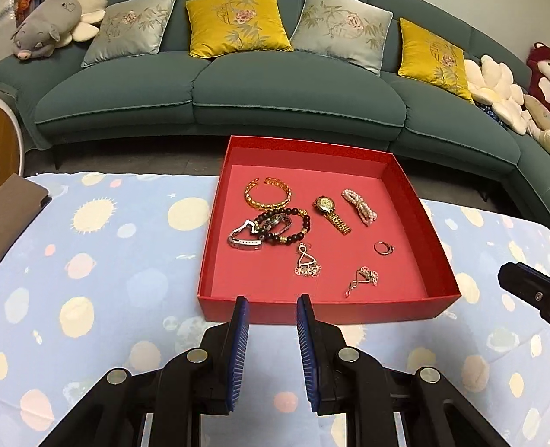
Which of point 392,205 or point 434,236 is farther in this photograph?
point 392,205

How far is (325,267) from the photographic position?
0.908 ft

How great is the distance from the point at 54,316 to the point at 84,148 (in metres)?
1.241

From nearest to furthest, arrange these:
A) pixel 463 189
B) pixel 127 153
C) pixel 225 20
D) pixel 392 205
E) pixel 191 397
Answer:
1. pixel 191 397
2. pixel 392 205
3. pixel 225 20
4. pixel 127 153
5. pixel 463 189

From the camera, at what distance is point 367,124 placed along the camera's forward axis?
31.30 inches

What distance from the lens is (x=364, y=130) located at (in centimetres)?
81.8

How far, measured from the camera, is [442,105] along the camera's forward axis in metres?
0.821

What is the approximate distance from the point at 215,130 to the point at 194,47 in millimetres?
426

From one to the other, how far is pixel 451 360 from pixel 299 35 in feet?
4.065

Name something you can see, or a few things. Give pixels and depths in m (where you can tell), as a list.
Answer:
- gold bangle [268,193]
- pearl bracelet [359,207]
- red tray [329,307]: 0.198 m
- dark bead bracelet [285,227]
- silver link bracelet [245,235]
- green sofa [229,91]: 0.736 m

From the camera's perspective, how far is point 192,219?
30.4cm

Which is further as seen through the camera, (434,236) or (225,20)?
(225,20)

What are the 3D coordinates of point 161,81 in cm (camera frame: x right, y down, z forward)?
(-36.4, -46.3, 72.3)

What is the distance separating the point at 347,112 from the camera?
0.771 meters

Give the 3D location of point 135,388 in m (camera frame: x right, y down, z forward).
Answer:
(-0.042, 0.049, 0.061)

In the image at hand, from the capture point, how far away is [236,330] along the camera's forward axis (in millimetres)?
91

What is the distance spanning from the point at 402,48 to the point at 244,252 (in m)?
1.345

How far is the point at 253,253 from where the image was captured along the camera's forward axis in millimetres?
279
